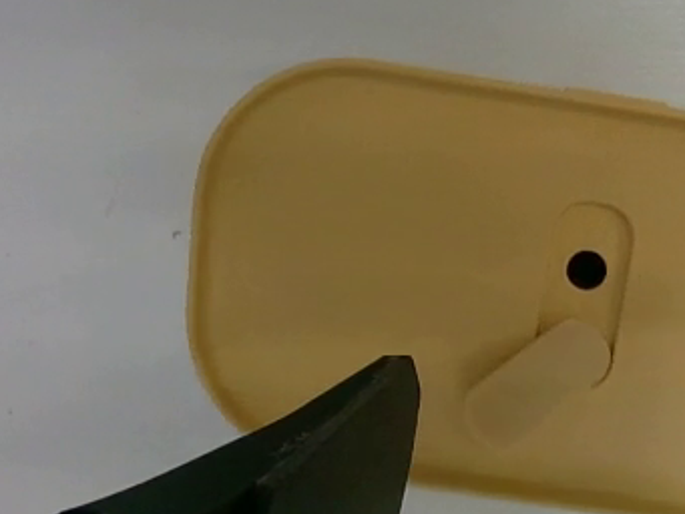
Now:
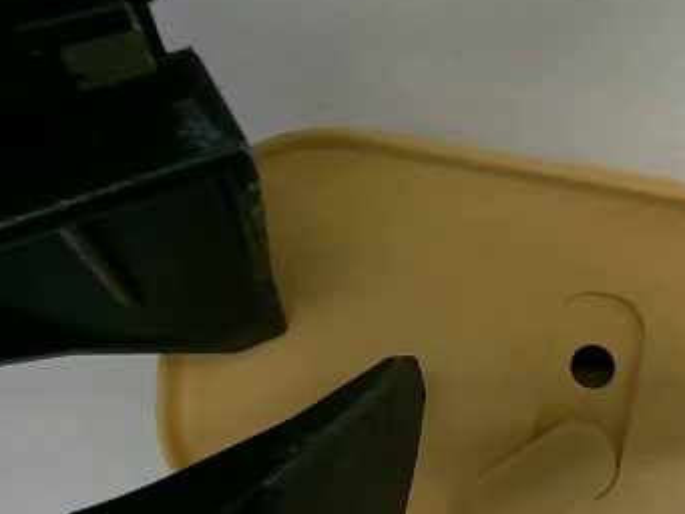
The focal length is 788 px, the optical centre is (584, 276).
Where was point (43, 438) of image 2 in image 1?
[124, 391]
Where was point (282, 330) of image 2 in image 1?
moved
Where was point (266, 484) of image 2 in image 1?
on the gripper
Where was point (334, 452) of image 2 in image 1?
on the gripper
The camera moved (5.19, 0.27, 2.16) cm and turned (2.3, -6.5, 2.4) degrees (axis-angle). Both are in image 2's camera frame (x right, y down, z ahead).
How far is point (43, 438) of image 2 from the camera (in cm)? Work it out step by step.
Same point in image 1: (124, 391)
Lens distortion: too large to triangulate
Depth by eye ~ 24.1 cm
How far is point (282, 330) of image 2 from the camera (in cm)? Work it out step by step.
Same point in image 1: it moved, so can't triangulate
Depth by eye ~ 17.3 cm
